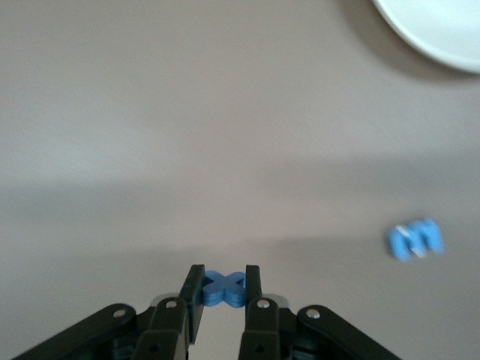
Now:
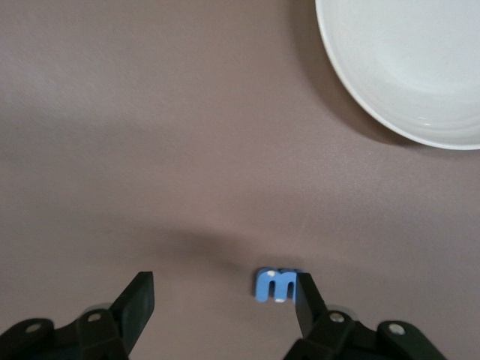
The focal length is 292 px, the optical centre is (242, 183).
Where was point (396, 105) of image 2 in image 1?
[461, 42]
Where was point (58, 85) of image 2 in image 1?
[170, 134]
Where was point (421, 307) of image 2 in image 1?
out of view
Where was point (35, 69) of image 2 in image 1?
[149, 128]
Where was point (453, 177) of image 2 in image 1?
out of view
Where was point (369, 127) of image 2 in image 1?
[440, 72]
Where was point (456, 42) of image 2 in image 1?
out of view
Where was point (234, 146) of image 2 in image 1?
[330, 131]
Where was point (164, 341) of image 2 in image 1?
hidden
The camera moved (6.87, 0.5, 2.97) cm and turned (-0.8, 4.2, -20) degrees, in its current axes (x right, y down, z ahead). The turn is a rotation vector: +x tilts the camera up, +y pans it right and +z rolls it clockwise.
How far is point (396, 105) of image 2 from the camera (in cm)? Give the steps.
Match in image 1: (461, 42)
Lens distortion: small
Without the rotation = (461, 42) rotated by (0.8, -4.2, 20) degrees = (464, 121)
Shift in x = 464 − 396 = 68 px
Pixels from centre = 464 − 242 = 222 px
Depth = (focal length × move right − pixels from centre × move ahead) / shift = (292 × 6.87 − 222 × 2.97) / 68 = (2006.04 − 659.34) / 68 = 1346.7 / 68 = 19.8 cm
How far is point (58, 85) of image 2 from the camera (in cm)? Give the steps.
Match in image 1: (170, 134)
Lens distortion: small
Without the rotation = (170, 134) rotated by (0.8, -4.2, 20) degrees = (170, 103)
Shift in x = 170 − 58 = 112 px
Pixels from centre = 170 − 242 = -72 px
Depth = (focal length × move right − pixels from centre × move ahead) / shift = (292 × 6.87 − (-72) × 2.97) / 112 = (2006.04 − (-213.84)) / 112 = 2219.88 / 112 = 19.8 cm
